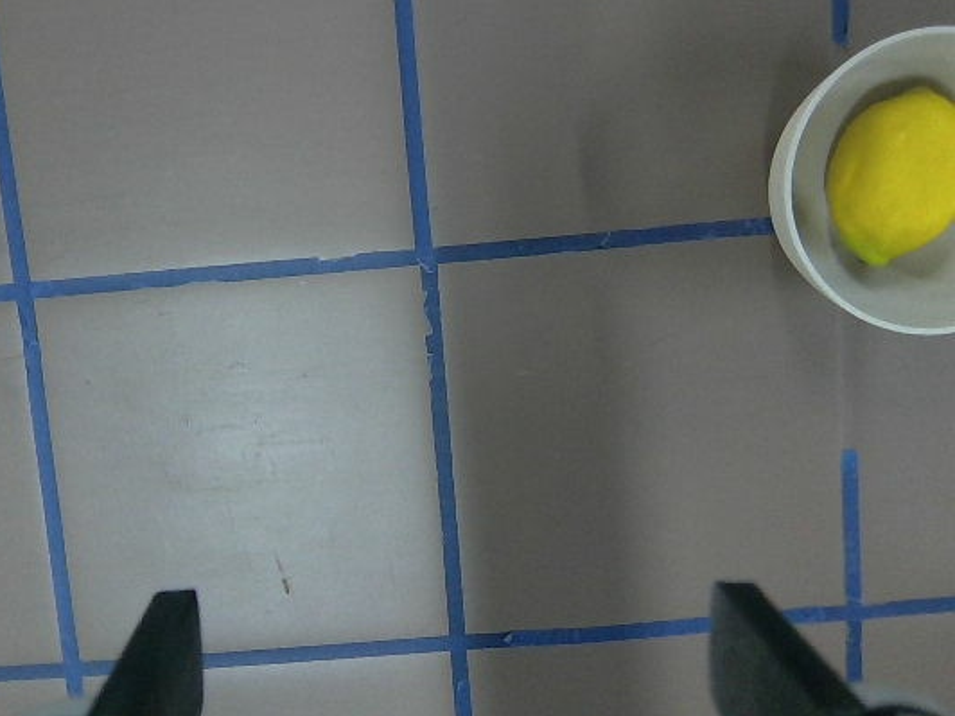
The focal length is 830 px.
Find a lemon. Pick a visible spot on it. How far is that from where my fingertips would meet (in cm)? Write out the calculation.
Where the fingertips would meet: pixel (449, 603), depth ≈ 16.0 cm
Lemon: pixel (893, 158), depth ≈ 42.1 cm
Ahead = object depth - fingertip depth = 42.1 - 16.0 = 26.1 cm
Right of the fingertips ≈ 24.5 cm
Down from the fingertips ≈ -13.2 cm
Total distance = sqrt(ahead^2 + right^2 + down^2) = sqrt(26.1^2 + 24.5^2 + (-13.2)^2) = 38.2 cm
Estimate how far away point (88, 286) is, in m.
0.492
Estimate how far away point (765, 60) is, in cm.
47.0
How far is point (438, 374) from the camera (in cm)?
49.3
